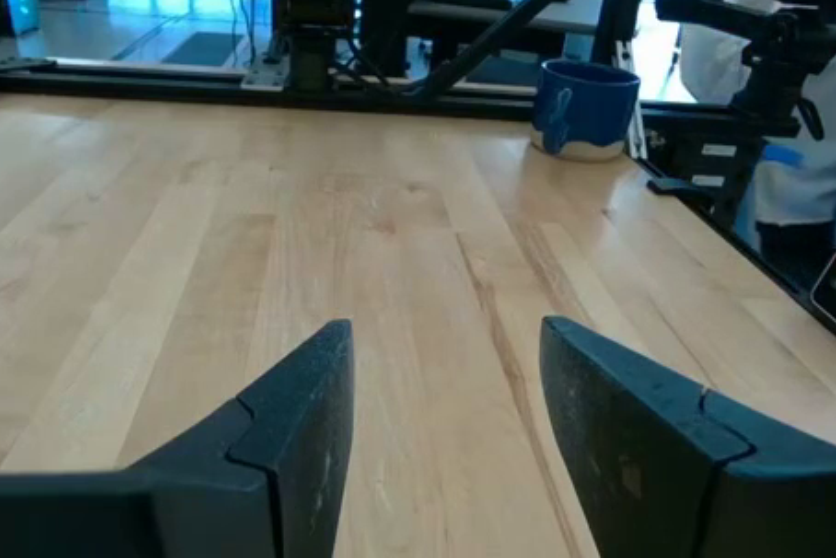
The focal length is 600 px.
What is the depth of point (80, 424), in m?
0.268
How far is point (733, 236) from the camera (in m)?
0.497
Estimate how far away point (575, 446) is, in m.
0.091
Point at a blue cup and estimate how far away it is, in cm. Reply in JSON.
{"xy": [586, 100], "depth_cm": 59.8}
